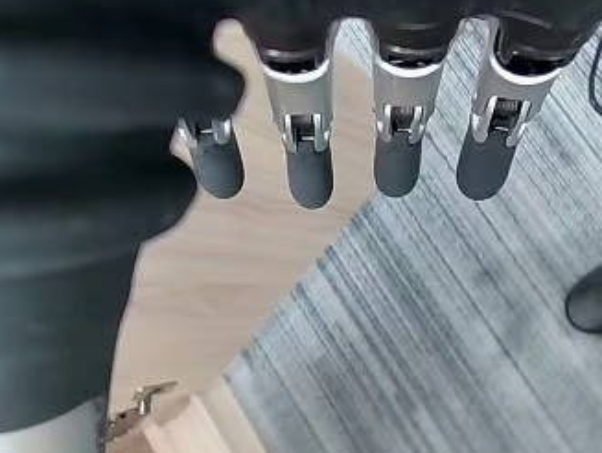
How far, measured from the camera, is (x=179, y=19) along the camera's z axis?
0.05m

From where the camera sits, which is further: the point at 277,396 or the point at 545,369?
the point at 277,396

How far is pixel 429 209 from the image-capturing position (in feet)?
2.19

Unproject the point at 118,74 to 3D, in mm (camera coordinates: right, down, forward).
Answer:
(-15, -12, 49)

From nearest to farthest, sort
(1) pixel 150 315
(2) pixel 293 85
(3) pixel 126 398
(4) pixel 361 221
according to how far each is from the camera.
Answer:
(2) pixel 293 85 → (1) pixel 150 315 → (3) pixel 126 398 → (4) pixel 361 221

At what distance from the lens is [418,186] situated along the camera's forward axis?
0.67m

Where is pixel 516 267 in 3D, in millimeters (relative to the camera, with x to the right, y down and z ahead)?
(228, 45, 623)

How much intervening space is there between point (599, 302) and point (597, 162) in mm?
137

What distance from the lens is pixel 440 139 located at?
66.5 centimetres

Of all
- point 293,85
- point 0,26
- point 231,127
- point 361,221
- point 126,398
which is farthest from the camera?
point 361,221

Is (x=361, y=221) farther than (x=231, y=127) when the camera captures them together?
Yes

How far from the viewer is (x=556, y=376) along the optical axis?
600mm

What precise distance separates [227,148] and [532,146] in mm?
538

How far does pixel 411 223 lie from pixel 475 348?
0.520 ft

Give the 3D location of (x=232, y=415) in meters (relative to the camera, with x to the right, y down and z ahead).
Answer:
(-0.091, 0.250, 0.740)

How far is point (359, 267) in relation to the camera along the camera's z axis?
699 mm

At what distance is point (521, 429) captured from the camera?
61.1 cm

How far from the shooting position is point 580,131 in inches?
23.79

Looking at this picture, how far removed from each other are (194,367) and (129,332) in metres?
0.18

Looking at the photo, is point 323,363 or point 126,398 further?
point 323,363

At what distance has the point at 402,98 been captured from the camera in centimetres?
15.0

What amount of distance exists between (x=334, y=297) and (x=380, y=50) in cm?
59.4

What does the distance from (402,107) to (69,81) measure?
0.12 metres
